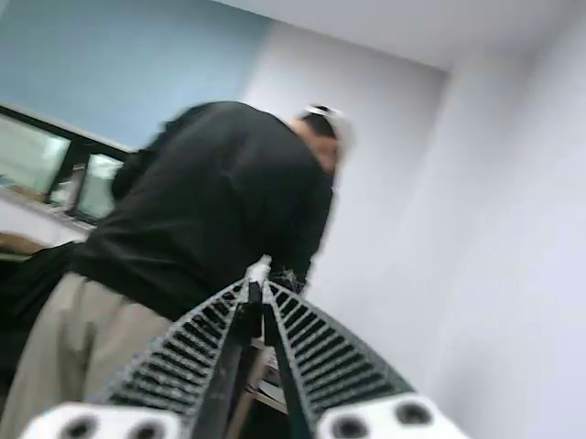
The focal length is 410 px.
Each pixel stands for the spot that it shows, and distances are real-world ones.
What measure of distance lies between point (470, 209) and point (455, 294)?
1.331ft

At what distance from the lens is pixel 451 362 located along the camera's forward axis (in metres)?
1.754

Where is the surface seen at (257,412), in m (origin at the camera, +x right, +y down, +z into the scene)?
(-0.107, 0.710, 1.490)

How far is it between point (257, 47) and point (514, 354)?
6.617 feet

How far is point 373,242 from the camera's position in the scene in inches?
86.13

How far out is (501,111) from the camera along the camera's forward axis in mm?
2046

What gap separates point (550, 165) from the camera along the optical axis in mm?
1558

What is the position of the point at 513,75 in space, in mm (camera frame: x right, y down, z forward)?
(1122, -692, 2079)

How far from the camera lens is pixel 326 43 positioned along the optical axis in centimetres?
244.4

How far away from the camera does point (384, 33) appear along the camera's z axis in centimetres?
228.7

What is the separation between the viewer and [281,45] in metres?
2.456

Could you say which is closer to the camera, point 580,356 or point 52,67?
point 580,356

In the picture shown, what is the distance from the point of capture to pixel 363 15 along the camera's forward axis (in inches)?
87.34

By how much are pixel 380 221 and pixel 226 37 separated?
4.585ft

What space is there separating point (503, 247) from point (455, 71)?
3.294ft

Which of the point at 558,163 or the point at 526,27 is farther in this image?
the point at 526,27

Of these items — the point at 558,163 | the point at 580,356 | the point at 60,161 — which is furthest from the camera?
the point at 60,161

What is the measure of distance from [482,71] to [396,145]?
0.546 metres

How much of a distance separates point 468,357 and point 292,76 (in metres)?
1.708

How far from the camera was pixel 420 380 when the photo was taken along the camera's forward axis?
1.832m

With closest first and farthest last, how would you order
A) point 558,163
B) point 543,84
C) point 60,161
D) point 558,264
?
point 558,264 < point 558,163 < point 543,84 < point 60,161

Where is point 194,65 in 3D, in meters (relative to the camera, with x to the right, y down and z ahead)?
(-0.542, -0.867, 2.425)
